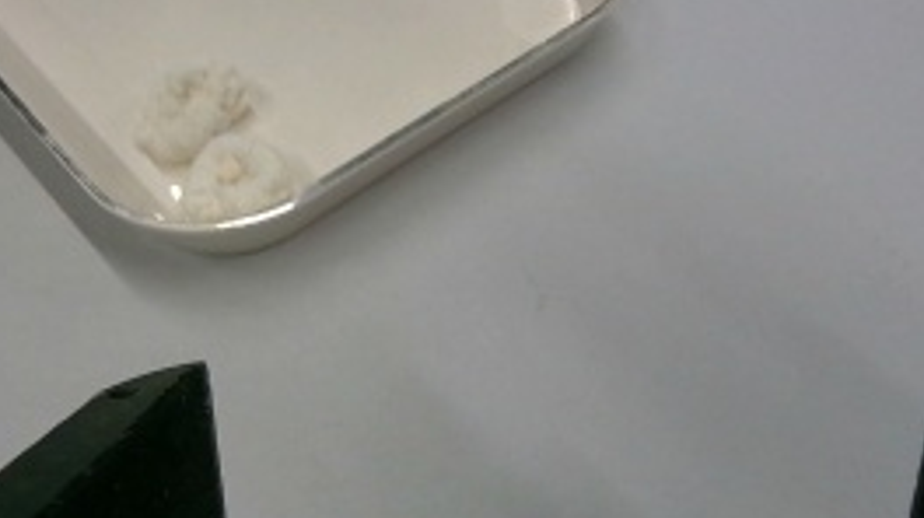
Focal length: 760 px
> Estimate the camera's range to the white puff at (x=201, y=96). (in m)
0.176 m
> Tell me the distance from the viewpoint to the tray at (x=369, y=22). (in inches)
8.1 in
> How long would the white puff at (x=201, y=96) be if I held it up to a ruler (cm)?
2.8 cm
